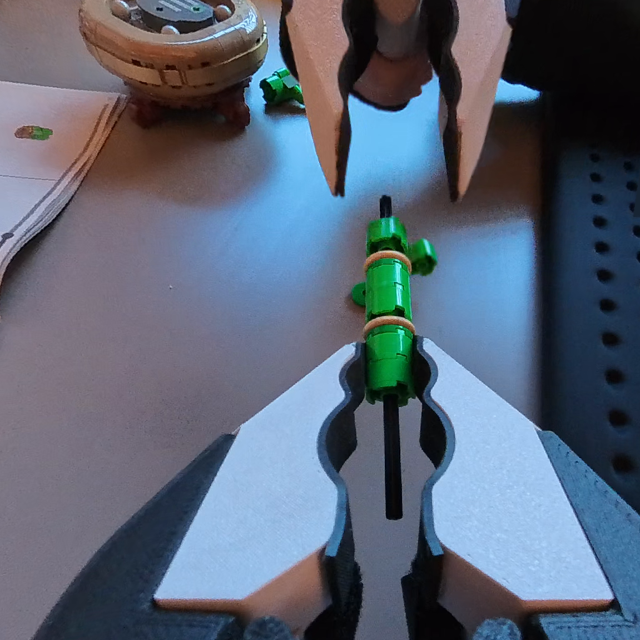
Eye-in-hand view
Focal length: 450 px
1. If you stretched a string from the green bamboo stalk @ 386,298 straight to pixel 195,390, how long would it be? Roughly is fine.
10 cm or so.
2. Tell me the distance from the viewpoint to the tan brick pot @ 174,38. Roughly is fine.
Close to 29 cm.
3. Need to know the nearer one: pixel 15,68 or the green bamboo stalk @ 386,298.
The green bamboo stalk @ 386,298 is closest.
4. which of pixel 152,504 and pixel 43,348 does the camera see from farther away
The farther one is pixel 43,348.
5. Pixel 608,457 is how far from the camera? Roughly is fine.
About 16 cm from the camera.
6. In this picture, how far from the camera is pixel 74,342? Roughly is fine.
About 23 cm.
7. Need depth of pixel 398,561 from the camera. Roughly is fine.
16 cm.
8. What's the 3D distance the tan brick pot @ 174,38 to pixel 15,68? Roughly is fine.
Around 15 cm.
